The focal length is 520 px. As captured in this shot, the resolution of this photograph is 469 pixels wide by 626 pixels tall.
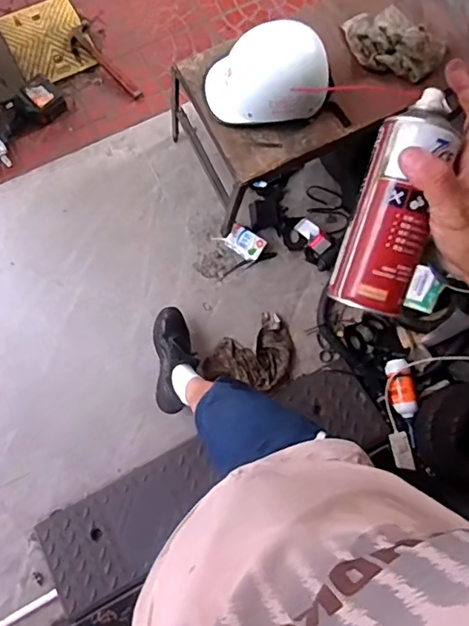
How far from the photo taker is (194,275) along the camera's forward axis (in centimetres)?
154.5

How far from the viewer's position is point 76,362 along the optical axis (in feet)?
4.745

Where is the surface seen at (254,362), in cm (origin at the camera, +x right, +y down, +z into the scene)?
(5.5, 13.9, 150.9)

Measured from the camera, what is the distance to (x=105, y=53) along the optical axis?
159.8 centimetres

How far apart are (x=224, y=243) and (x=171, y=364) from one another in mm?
413

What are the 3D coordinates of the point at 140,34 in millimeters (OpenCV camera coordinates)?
(-306, -903, 1636)

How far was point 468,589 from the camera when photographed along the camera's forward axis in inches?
10.01

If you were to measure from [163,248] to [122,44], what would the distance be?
69.1 centimetres

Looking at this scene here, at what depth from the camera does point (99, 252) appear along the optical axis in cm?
150.7

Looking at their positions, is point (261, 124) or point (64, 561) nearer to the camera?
point (261, 124)

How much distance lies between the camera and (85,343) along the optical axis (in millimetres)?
1456

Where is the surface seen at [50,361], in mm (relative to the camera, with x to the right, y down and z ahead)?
(-525, 136, 1446)

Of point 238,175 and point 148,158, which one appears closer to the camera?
point 238,175

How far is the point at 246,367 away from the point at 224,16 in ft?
3.786

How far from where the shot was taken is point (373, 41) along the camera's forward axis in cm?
127.4

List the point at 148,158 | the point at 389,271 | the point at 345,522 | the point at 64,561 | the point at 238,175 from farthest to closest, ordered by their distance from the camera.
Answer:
the point at 148,158, the point at 64,561, the point at 238,175, the point at 389,271, the point at 345,522

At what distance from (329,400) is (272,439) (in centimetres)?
84.4

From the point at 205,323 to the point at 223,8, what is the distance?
105.6 cm

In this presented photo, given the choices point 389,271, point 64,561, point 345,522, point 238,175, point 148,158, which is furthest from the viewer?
point 148,158

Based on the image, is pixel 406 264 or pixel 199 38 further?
pixel 199 38

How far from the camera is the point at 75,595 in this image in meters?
1.329

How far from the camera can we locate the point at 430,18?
1.342 metres

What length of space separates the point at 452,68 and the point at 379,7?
106.8 cm
